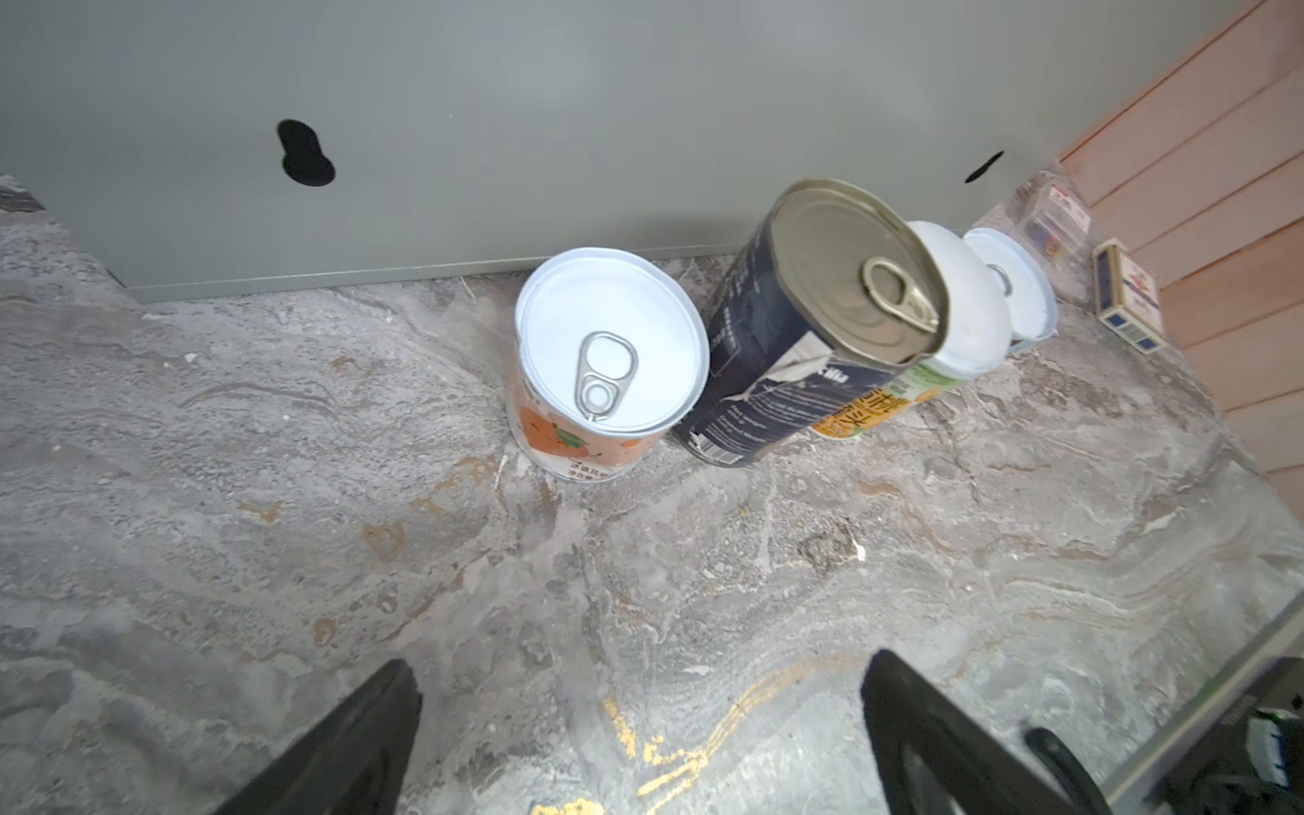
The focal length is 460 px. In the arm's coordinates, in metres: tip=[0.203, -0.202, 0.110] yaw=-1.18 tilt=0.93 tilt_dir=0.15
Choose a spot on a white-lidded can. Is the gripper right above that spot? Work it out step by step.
White-lidded can: at (608, 377)
Where the gripper would land: (556, 665)
Gap right in the picture ~ 0.003 m
Gap up in the picture ~ 0.089 m
Picture right, in the arm's axes = (cos(yaw), sin(yaw)) = (cos(-1.18), sin(-1.18)) = (0.381, -0.925)
Picture up, in the arm's axes = (-sin(yaw), cos(yaw)) = (0.925, 0.381)
Move = gap right * picture right + gap up * picture up = 0.003 * (0.381, -0.925) + 0.089 * (0.925, 0.381) = (0.083, 0.031) m
Goal = tip + move = (0.203, -0.202) + (0.083, 0.031) = (0.286, -0.171) m
Length of the move = sqrt(0.083**2 + 0.031**2) = 0.089 m
Lined up (within 0.02 m)? 0.089 >= 0.02, so no
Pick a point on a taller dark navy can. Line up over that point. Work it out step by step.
Taller dark navy can: at (835, 307)
Where the gripper would land: (556, 665)
Gap right in the picture ~ 0.067 m
Gap up in the picture ~ 0.100 m
Picture right, in the arm's axes = (cos(yaw), sin(yaw)) = (cos(-1.18), sin(-1.18)) = (0.381, -0.925)
Picture up, in the arm's axes = (-sin(yaw), cos(yaw)) = (0.925, 0.381)
Move = gap right * picture right + gap up * picture up = 0.067 * (0.381, -0.925) + 0.100 * (0.925, 0.381) = (0.118, -0.024) m
Goal = tip + move = (0.203, -0.202) + (0.118, -0.024) = (0.321, -0.226) m
Length of the move = sqrt(0.118**2 + (-0.024)**2) = 0.120 m
Lined up to begin with (within 0.02 m)? 0.120 >= 0.02, so no
